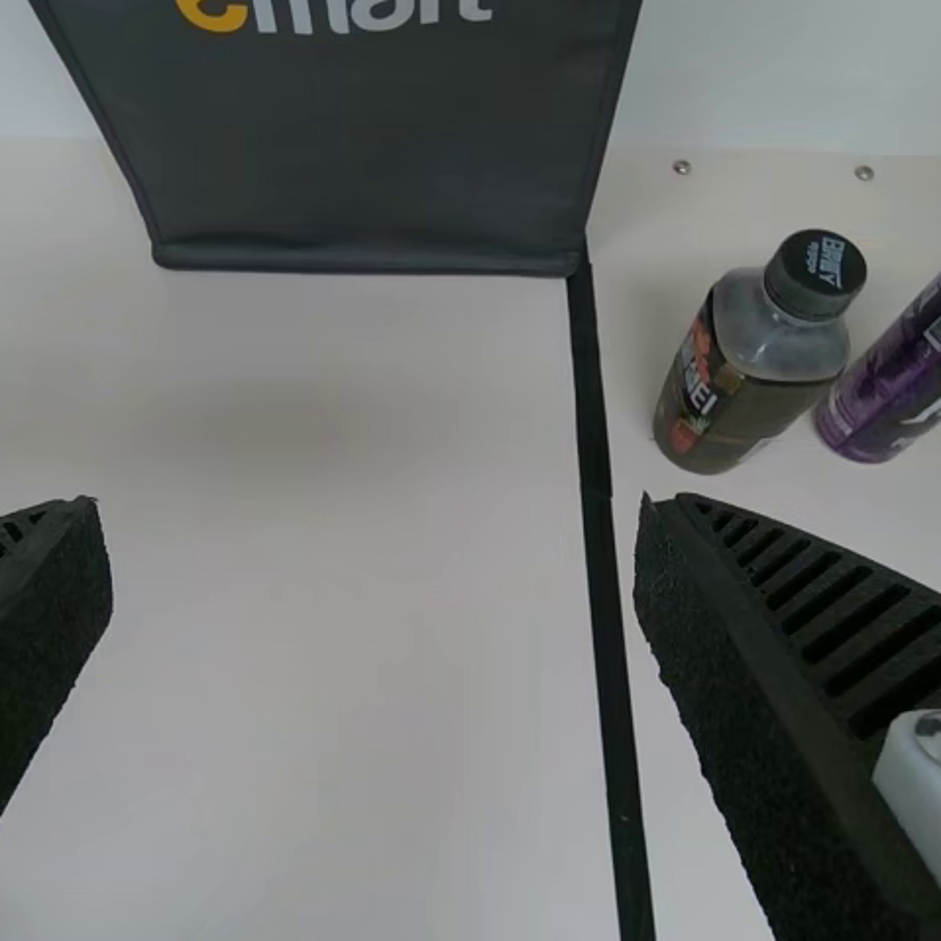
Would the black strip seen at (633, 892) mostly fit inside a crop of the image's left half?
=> no
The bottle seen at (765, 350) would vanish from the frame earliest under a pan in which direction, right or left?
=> left
